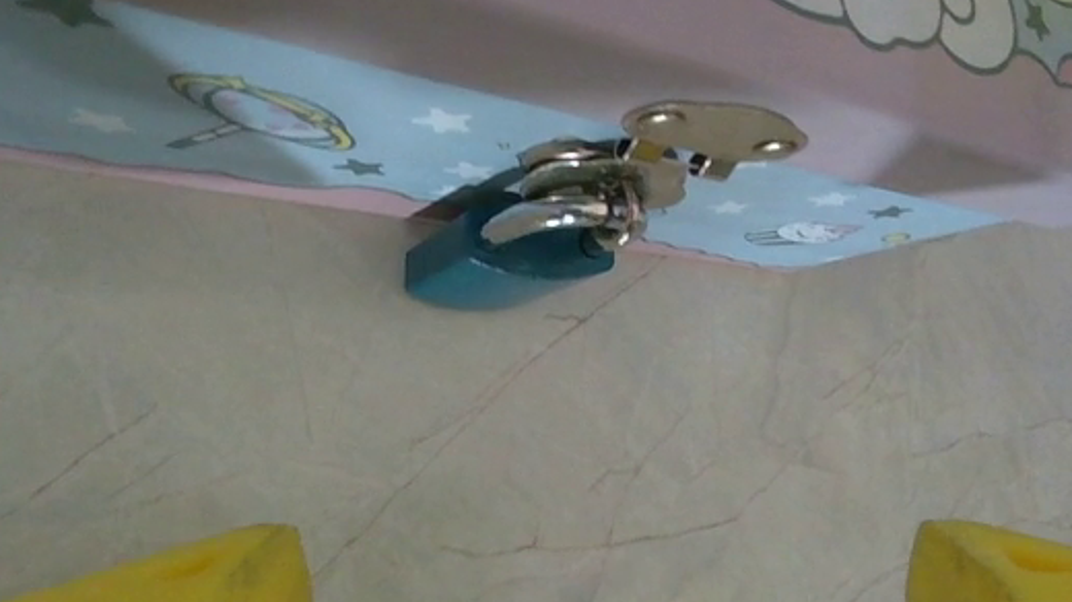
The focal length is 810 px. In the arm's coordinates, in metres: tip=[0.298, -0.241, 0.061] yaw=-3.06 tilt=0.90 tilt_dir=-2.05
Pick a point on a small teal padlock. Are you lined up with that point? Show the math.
Small teal padlock: at (537, 256)
Where the gripper would land if lowered vertically: (454, 546)
Error right in the picture: about -0.001 m
Error up in the picture: about 0.040 m
Picture right, in the arm's axes = (cos(yaw), sin(yaw)) = (cos(-3.06), sin(-3.06)) = (-0.997, -0.082)
Picture up, in the arm's axes = (-sin(yaw), cos(yaw)) = (0.082, -0.997)
Move = error right * picture right + error up * picture up = -0.001 * (-0.997, -0.082) + 0.040 * (0.082, -0.997) = (0.004, -0.040) m
New position = tip + move = (0.298, -0.241) + (0.004, -0.040) = (0.302, -0.281) m
Distance to move = sqrt(0.004^2 + (-0.040)^2) = 0.040 m
Lined up (within 0.02 m)? 0.040 >= 0.02, so no
